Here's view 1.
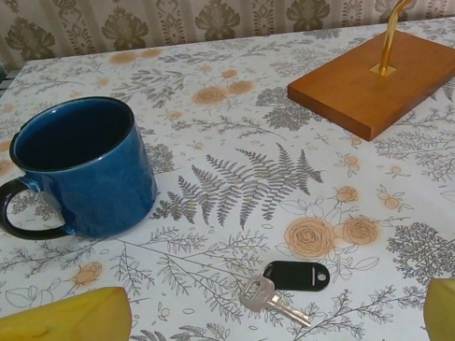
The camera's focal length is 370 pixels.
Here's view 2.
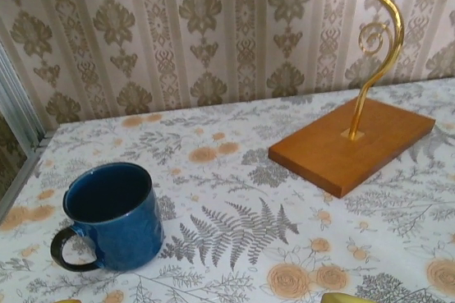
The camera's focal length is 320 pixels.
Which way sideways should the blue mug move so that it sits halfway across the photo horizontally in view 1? right
